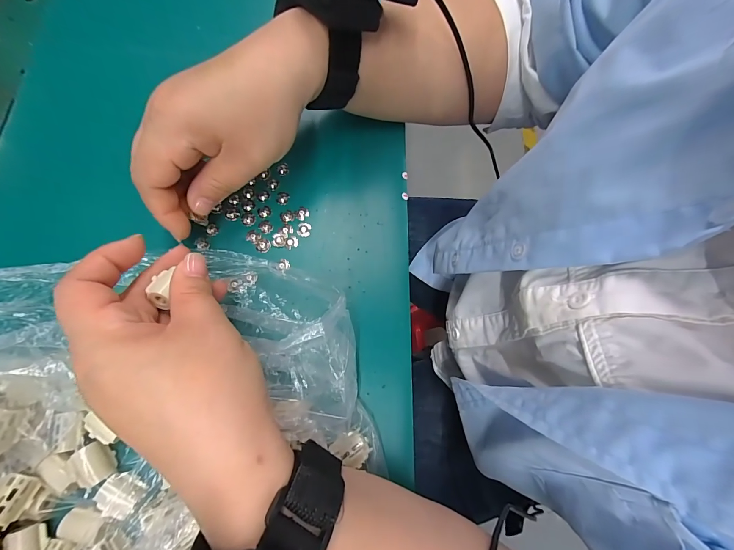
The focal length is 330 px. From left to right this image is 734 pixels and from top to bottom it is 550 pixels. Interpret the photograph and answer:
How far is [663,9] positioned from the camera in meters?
0.151

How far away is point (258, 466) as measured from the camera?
5.10 inches

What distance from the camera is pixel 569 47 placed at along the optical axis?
0.220 m

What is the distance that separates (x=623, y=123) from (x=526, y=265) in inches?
3.38

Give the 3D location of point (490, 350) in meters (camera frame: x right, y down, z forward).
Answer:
(0.103, 0.064, 0.279)

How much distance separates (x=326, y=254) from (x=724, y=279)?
0.689 feet

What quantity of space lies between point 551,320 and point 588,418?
51mm

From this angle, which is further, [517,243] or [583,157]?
[517,243]

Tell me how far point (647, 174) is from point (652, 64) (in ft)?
0.164

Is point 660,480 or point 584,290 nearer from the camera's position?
point 660,480

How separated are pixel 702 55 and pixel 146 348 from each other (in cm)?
25.5

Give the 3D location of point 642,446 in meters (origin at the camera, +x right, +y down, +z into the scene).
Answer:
(0.110, 0.069, 0.133)

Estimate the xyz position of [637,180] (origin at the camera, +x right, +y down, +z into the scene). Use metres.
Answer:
(0.126, -0.044, 0.155)

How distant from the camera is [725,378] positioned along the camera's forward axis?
4.83 inches

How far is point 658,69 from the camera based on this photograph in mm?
149

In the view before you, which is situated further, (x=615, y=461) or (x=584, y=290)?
(x=584, y=290)

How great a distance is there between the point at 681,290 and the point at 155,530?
0.902ft

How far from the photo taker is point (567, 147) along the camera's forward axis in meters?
0.184

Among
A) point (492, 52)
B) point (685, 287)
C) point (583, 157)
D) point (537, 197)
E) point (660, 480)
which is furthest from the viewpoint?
point (492, 52)

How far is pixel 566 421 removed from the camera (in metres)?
0.162

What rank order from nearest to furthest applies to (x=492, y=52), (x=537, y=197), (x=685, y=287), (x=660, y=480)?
1. (x=660, y=480)
2. (x=685, y=287)
3. (x=537, y=197)
4. (x=492, y=52)

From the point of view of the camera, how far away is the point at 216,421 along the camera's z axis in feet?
0.422

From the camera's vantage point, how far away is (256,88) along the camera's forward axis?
17.6 cm
